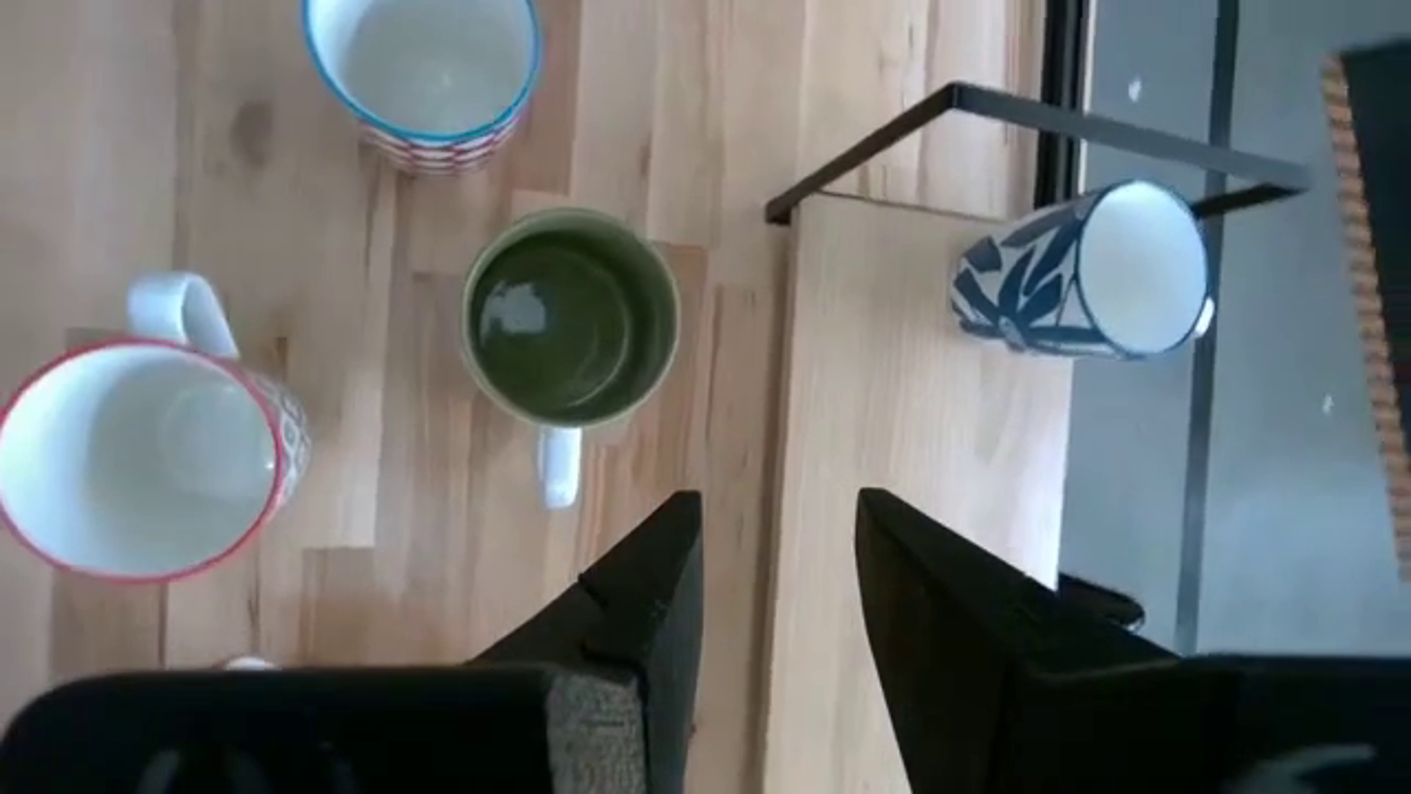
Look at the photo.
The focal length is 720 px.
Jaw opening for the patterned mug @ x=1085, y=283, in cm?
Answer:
7.5
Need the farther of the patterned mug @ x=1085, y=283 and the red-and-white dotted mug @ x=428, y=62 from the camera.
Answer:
red-and-white dotted mug
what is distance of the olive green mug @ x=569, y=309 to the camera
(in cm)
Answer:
38.9
